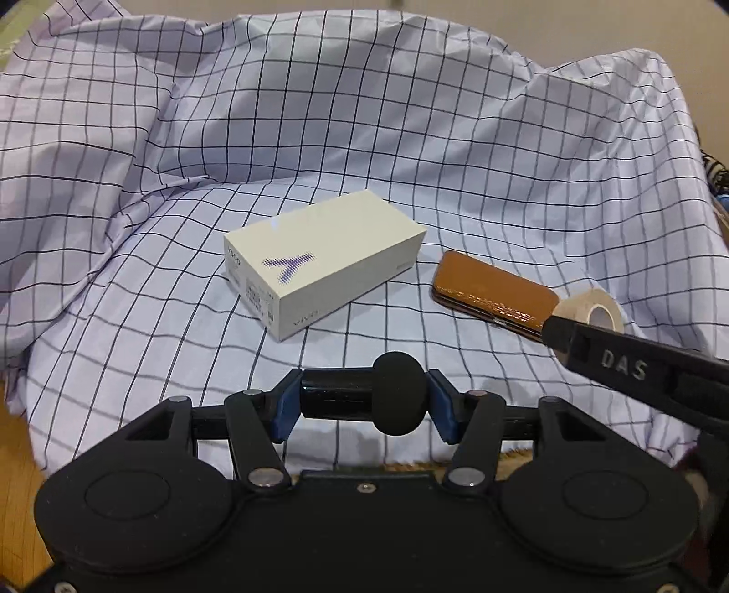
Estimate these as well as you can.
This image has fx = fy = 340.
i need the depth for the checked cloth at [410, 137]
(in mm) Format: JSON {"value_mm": 446}
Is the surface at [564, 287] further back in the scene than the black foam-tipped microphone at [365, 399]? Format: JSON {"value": true}
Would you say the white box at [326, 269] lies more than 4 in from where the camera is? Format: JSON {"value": true}
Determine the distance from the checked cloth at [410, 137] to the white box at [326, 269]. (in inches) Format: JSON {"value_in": 11.4}
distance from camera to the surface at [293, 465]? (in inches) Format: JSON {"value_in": 7.9}
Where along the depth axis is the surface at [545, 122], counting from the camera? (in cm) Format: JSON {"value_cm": 39.3}
